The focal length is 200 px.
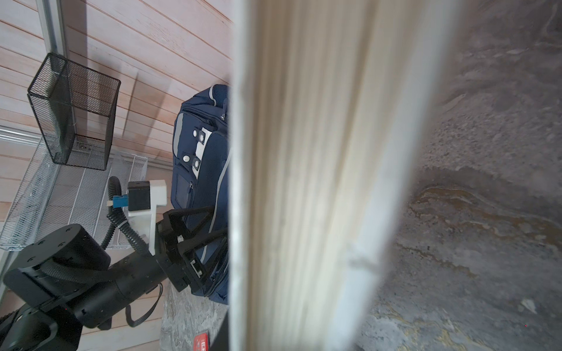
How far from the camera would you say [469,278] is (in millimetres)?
139

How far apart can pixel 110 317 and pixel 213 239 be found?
6.47 inches

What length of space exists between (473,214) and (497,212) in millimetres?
12

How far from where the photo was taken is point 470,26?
0.164m

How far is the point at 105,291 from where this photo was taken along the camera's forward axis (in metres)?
0.246

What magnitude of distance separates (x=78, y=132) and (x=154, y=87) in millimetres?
357

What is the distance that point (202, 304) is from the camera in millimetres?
468

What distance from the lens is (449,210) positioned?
0.154 meters

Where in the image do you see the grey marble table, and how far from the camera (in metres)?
[486,213], 0.138 metres

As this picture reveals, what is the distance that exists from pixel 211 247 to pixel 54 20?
52.0cm

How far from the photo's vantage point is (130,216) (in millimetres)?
251

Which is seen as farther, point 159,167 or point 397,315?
point 159,167

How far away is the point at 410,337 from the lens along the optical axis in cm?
15.9

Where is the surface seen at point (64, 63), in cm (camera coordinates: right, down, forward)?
(-46.7, -23.2, 44.9)

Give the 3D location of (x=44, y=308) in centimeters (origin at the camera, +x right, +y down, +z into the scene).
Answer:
(-24.8, 14.2, 21.6)

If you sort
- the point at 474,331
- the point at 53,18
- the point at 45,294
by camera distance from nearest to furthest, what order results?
1. the point at 474,331
2. the point at 45,294
3. the point at 53,18

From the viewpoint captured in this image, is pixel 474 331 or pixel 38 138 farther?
pixel 38 138

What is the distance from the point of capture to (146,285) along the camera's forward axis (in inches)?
10.42
